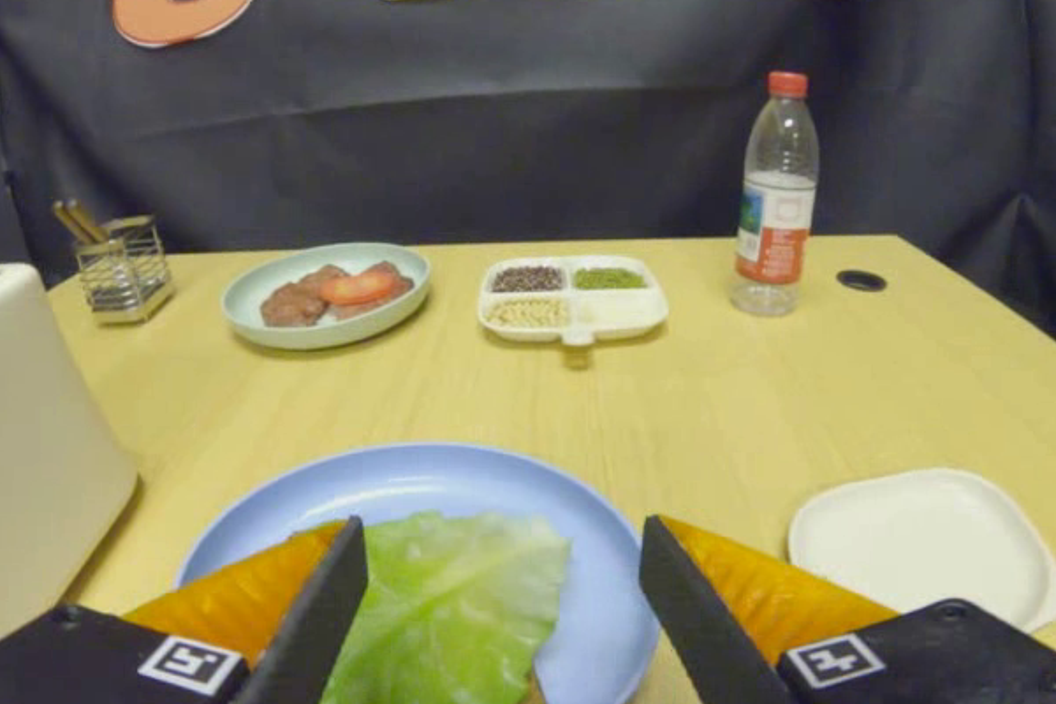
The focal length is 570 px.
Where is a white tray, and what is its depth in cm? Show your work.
Position in the image: (601, 310)
Opposite edges: (479, 300), (666, 300)
Apparent size = 666 - 479 = 187 px
Physical size ≈ 16.6 cm
Depth = focal length · physical size / apparent size = 570 · 16.6 / 187 = 50.6 cm
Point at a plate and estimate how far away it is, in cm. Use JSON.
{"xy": [389, 483], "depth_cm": 26.9}
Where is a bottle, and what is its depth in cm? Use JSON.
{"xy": [780, 148], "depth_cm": 41.7}
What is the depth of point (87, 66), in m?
0.639
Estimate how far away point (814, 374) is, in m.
0.380
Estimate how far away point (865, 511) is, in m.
0.228
